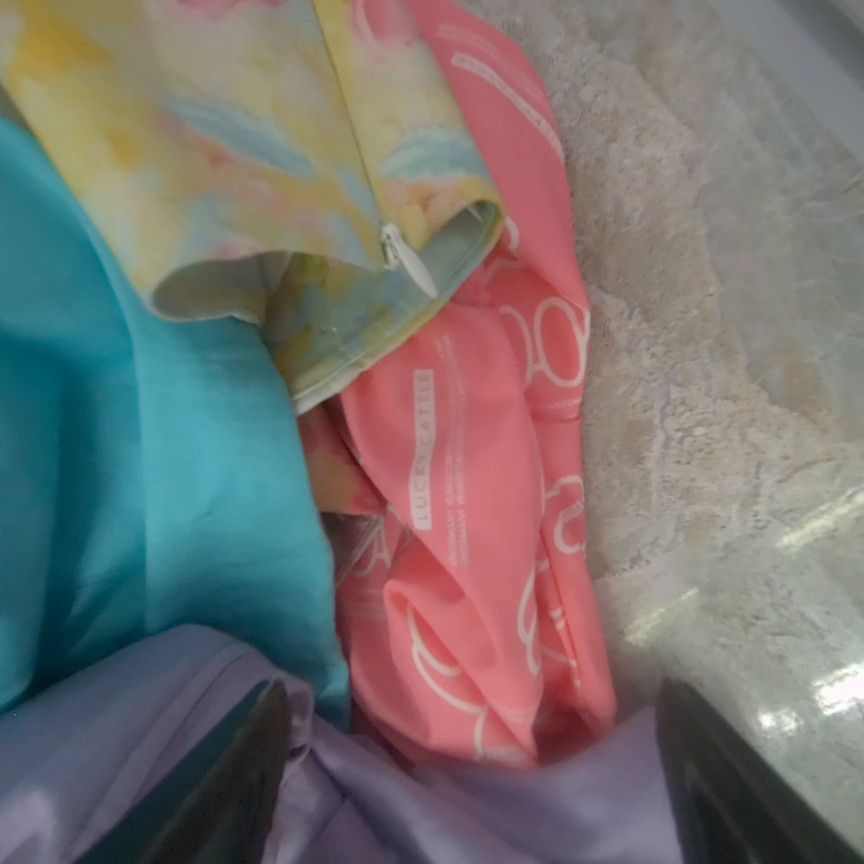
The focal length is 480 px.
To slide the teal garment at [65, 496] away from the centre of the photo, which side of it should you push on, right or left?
right
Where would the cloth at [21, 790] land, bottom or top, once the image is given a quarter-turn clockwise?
top
